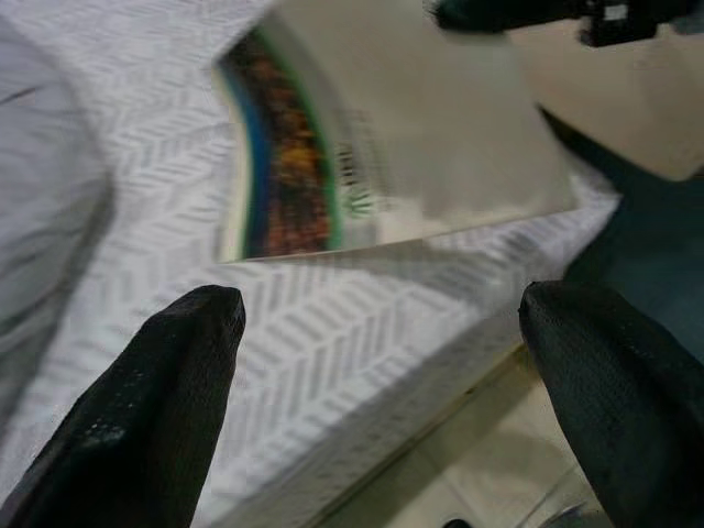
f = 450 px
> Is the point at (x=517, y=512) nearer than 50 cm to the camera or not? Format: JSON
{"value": false}
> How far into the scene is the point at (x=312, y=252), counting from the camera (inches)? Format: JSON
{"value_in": 14.5}
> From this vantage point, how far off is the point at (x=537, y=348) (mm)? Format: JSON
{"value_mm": 96}
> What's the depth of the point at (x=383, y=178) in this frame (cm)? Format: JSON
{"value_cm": 34.2}
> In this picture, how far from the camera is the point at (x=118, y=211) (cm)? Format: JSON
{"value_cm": 38.6}
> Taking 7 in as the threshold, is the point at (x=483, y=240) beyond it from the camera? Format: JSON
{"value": true}
